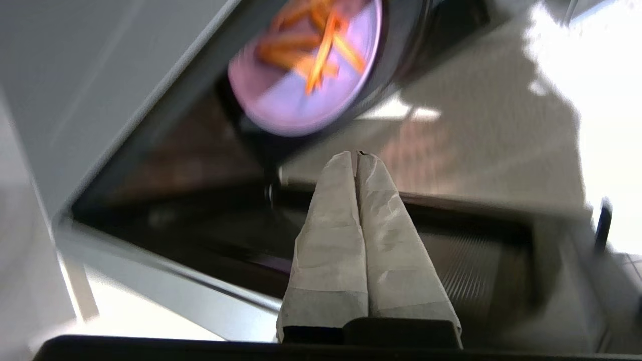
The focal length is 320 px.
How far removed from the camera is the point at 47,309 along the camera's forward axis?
33.75 inches

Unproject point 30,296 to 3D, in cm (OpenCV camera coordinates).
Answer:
(-76.3, 30.3, 84.6)

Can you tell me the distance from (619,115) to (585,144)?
0.031 meters

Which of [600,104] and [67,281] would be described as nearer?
[600,104]

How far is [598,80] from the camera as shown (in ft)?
0.885

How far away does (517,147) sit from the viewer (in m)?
0.312

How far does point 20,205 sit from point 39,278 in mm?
220

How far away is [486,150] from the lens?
326mm

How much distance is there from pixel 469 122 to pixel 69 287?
1091mm

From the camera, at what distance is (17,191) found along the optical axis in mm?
924

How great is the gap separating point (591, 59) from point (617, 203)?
0.127 m

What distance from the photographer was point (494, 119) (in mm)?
317

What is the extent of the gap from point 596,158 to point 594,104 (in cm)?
4.7

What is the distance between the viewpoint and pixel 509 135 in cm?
31.3

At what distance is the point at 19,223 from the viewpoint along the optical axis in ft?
2.942

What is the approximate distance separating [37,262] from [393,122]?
1047 mm

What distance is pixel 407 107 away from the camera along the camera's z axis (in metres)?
0.360

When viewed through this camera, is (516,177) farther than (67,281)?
No

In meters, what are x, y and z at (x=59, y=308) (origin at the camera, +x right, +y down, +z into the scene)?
(-0.708, 0.346, 0.873)

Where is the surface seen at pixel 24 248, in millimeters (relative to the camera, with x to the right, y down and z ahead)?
(-810, 184, 881)
